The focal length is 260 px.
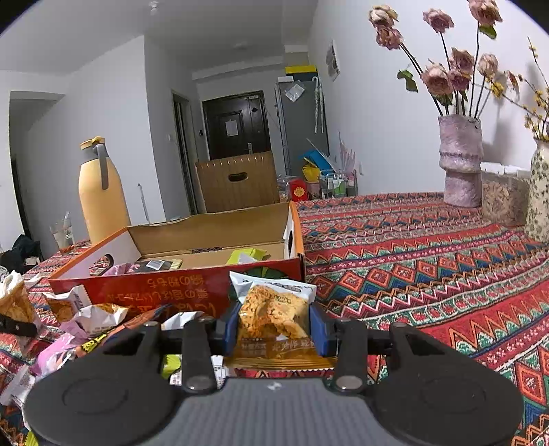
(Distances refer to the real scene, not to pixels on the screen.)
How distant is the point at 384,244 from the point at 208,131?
484.5cm

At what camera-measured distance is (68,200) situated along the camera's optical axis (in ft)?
8.522

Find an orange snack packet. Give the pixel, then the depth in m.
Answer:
(274,312), 0.120 m

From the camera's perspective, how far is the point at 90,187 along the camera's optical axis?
1.781 ft

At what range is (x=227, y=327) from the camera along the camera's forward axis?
0.099m

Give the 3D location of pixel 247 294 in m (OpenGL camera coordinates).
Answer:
(-0.014, -0.024, -0.129)

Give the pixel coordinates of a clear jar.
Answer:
[502, 203]

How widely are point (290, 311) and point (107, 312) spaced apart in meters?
0.199

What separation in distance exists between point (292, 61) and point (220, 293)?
13.171 ft

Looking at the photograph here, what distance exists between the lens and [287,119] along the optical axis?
277.7cm

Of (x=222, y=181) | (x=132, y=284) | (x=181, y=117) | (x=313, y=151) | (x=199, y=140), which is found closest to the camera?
(x=132, y=284)

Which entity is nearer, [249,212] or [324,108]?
[249,212]

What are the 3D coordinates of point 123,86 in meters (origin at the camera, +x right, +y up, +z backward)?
(-1.777, 1.885, -2.137)

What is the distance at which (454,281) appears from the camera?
24.6 cm

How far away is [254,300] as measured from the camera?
4.89 inches

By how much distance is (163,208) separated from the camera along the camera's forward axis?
8.959 ft

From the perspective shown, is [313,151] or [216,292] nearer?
[216,292]

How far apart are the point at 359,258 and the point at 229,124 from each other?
15.696ft

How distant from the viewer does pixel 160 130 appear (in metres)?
2.634
